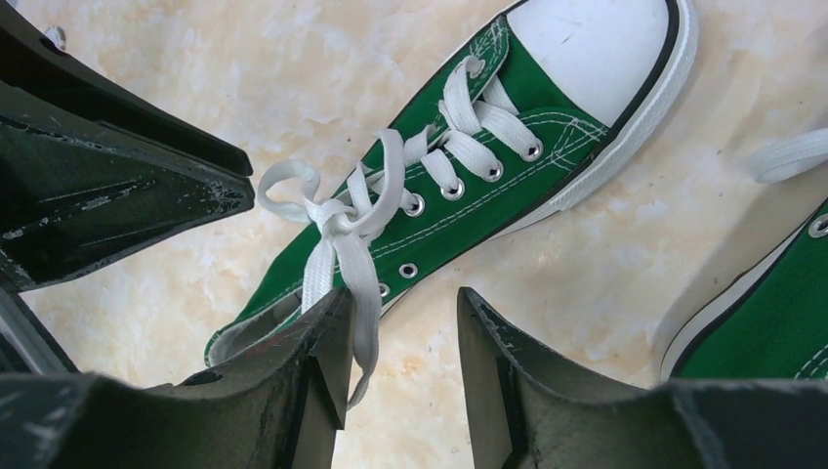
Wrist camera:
Input: What is the separation between the fingertips and the shoe at 530,117, in mm? A rough figure will do.
Output: 84 mm.
Input: Is the white toe cap at 594,39 right of the gripper or left of it?
Output: Right.
Input: What forward advance puts the fingertips level with the white toe cap at 594,39, in mm? A rough figure will do.
Output: 81 mm.
